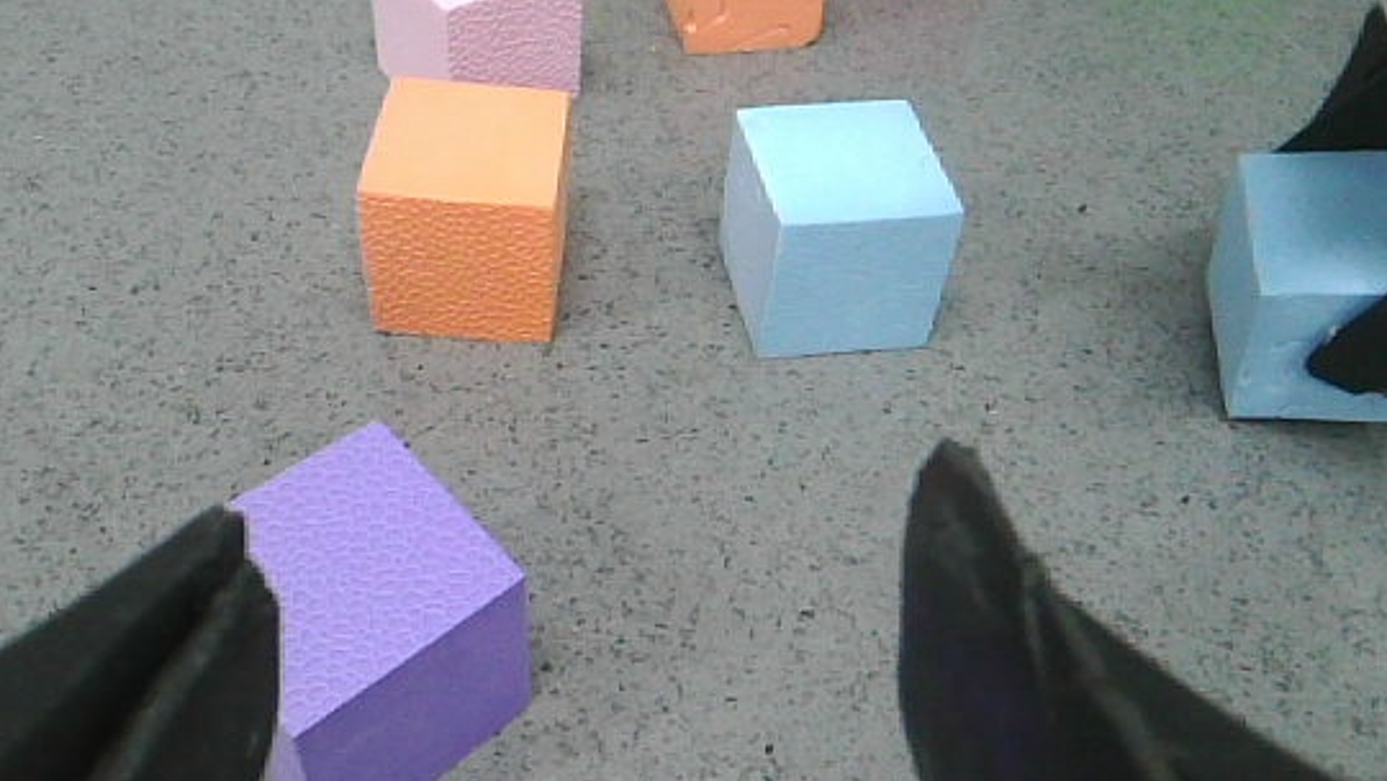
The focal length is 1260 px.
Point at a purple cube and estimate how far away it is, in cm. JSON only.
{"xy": [404, 602], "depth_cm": 27.5}
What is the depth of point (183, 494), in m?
0.364
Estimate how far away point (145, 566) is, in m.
0.095
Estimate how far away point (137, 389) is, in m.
0.392
